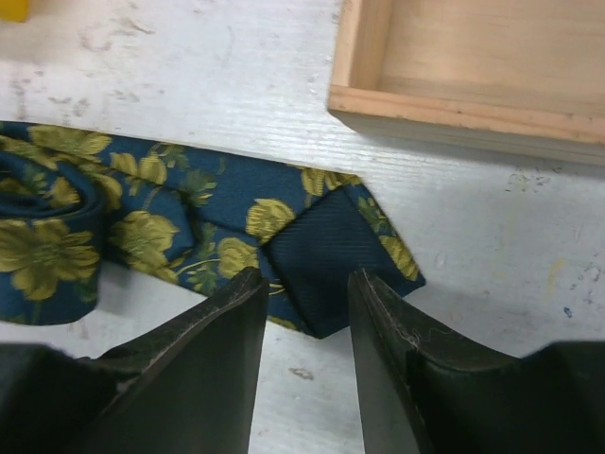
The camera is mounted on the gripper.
Prompt: Given 0.1m, is the surface at <245, 116> nearer the camera than that? Return a boolean.
Response: False

Prompt: Could you work out the distance between the surface at <35, 318> and the surface at <253, 183>? Report lengths in meters. Use a full sentence.
Response: Going straight from the surface at <35, 318> to the surface at <253, 183> covers 0.104m.

Prompt: Estimate the distance from the camera to the surface at <35, 318>. Report lengths in meters. Use a full sentence.
Response: The range from the camera to the surface at <35, 318> is 0.167m.

Prompt: What's the distance to the surface at <253, 183> from the camera position? Report lengths in meters. Use a full sentence.
Response: Along the camera's viewing axis, the surface at <253, 183> is 0.171m out.

